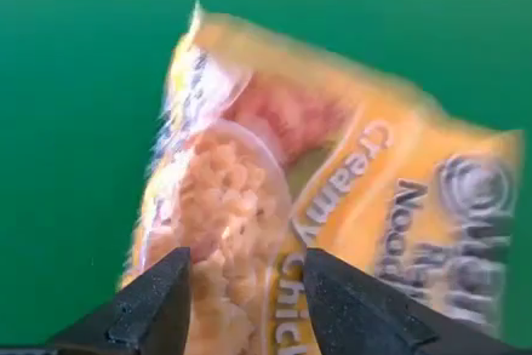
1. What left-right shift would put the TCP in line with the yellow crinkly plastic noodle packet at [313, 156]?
22 millimetres to the right
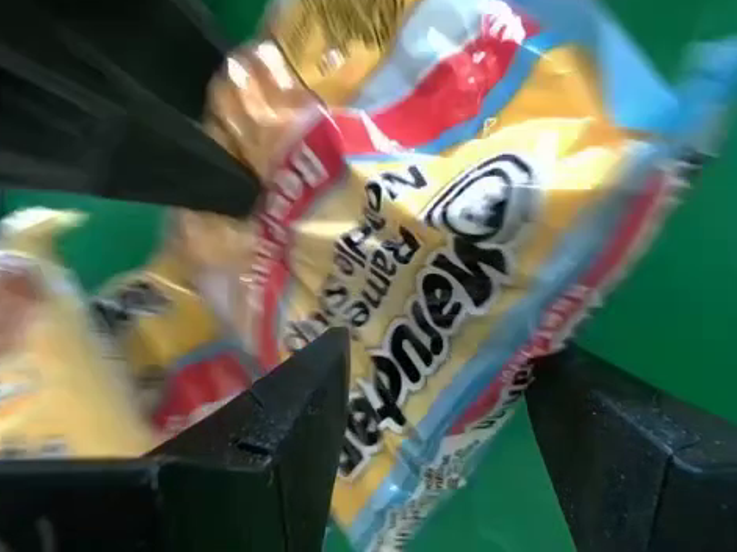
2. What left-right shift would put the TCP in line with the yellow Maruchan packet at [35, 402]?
124 millimetres to the left
